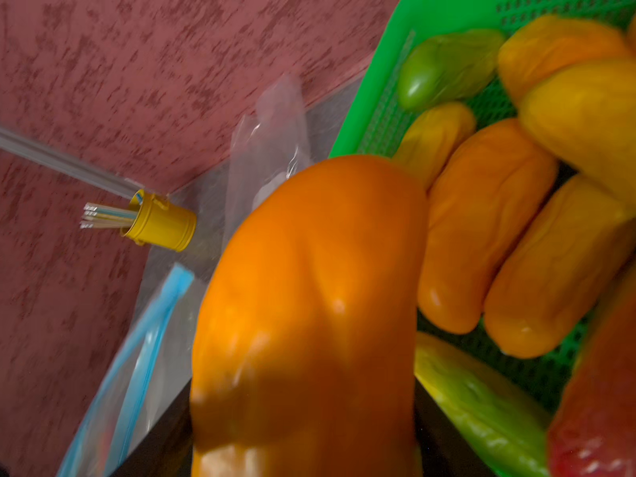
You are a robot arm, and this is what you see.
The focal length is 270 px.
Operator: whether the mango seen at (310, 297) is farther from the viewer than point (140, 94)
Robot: nope
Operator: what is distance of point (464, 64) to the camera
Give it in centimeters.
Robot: 23.0 cm
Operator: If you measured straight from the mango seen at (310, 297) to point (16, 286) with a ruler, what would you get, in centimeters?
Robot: 79.8 cm
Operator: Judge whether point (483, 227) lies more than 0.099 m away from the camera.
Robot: yep
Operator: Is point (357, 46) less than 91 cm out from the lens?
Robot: yep
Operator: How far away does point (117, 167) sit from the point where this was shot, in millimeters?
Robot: 671 mm
